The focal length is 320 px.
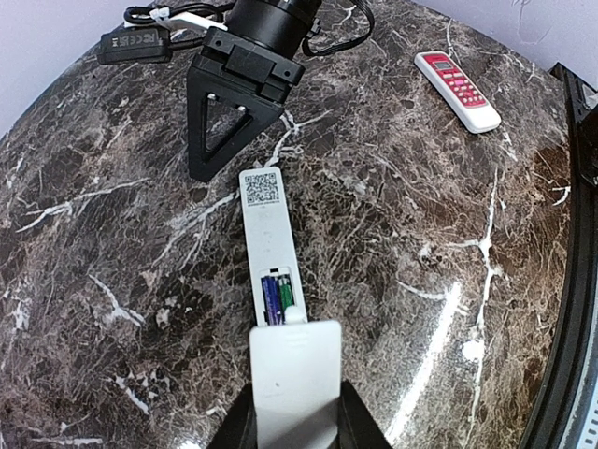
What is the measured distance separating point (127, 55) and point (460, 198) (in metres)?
0.310

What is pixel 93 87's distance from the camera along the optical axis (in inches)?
13.46

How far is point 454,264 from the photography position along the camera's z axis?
257mm

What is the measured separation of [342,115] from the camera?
32.0 centimetres

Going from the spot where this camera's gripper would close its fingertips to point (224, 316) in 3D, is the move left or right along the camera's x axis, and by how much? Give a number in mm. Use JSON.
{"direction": "left", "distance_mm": 54}

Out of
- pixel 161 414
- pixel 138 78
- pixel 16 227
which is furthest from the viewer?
pixel 138 78

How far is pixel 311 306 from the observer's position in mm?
242

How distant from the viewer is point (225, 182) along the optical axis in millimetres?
284

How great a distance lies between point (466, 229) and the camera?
271 millimetres

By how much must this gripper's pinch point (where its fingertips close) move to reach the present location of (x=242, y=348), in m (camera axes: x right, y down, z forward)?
(-0.039, 0.038, 0.136)

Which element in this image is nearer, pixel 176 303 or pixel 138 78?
pixel 176 303

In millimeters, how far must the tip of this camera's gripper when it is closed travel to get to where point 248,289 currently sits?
158

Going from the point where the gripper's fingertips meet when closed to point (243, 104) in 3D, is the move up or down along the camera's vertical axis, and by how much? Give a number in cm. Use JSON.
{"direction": "up", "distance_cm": 13.1}

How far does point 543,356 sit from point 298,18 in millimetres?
353

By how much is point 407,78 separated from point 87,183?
38.7cm

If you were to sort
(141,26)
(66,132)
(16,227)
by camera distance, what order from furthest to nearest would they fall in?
1. (66,132)
2. (16,227)
3. (141,26)

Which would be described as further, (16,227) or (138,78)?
(138,78)

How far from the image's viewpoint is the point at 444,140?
1.023 feet

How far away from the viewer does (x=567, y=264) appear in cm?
25.7

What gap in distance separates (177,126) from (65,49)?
0.299 metres

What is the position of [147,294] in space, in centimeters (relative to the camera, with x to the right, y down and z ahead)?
(-11.8, 5.6, 24.2)

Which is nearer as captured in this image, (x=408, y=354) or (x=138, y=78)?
(x=408, y=354)

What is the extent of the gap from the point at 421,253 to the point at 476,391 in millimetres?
131

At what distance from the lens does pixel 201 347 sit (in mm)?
227

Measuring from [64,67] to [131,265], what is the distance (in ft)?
1.273

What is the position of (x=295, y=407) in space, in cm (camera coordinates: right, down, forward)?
(0.1, 4.9, 7.8)

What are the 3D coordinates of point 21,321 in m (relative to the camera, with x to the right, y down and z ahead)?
(-0.260, 0.092, 0.223)
